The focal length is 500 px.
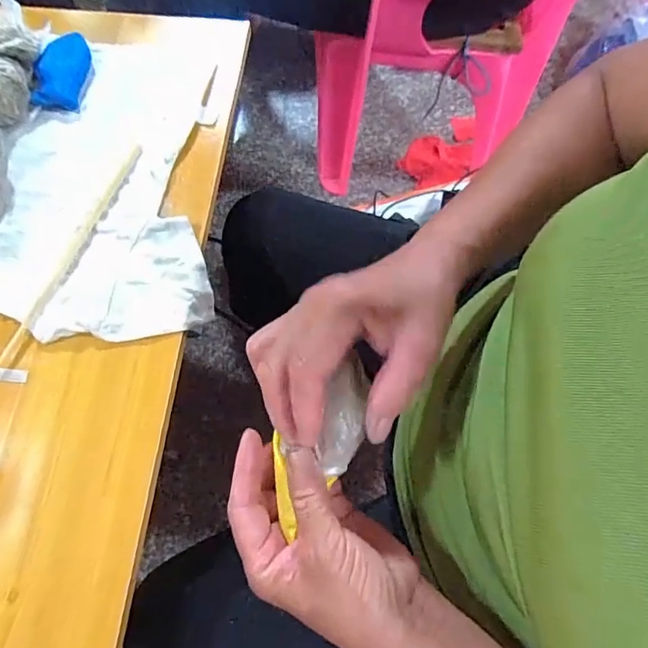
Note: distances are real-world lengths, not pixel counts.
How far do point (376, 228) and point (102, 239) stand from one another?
11.25 inches

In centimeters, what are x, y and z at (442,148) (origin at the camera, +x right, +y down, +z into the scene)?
(26.1, -38.7, 109.9)

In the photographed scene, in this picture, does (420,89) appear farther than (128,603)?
Yes

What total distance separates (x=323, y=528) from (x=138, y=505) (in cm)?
18.2

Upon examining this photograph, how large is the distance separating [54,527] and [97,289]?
0.18 m

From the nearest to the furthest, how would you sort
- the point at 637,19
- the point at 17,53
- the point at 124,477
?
the point at 124,477 < the point at 17,53 < the point at 637,19

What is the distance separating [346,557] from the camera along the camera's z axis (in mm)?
251

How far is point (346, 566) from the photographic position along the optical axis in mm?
250

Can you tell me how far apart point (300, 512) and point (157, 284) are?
235mm

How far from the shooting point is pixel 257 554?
0.28m

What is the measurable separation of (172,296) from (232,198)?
70.3 centimetres

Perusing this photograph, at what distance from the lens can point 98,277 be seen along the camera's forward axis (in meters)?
0.41

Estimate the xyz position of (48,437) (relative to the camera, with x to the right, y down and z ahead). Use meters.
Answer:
(-0.212, 0.087, 0.380)

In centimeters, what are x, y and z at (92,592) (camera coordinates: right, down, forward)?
(-15.7, 18.2, 33.8)

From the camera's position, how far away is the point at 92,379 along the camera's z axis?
391 mm

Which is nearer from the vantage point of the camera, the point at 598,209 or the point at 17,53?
the point at 598,209

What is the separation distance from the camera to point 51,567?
1.127 feet

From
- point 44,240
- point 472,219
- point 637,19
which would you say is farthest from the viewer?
point 637,19

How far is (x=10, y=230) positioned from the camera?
43.0cm

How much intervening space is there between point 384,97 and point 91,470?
105.9cm

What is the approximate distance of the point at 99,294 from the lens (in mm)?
404

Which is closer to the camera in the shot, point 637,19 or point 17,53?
point 17,53

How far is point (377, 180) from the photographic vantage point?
1077mm
